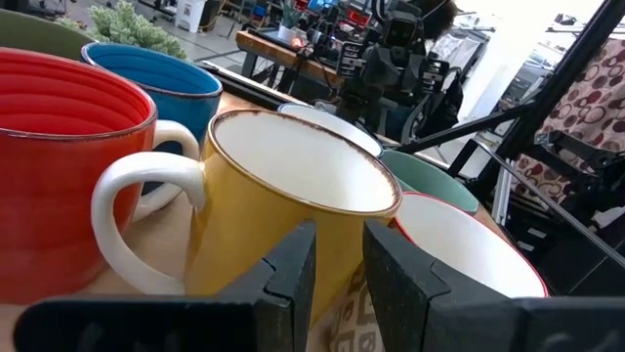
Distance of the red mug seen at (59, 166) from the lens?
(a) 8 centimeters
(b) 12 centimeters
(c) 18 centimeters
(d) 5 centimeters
b
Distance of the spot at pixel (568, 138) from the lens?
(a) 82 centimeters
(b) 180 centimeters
a
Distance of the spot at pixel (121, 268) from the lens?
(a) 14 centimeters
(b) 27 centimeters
a
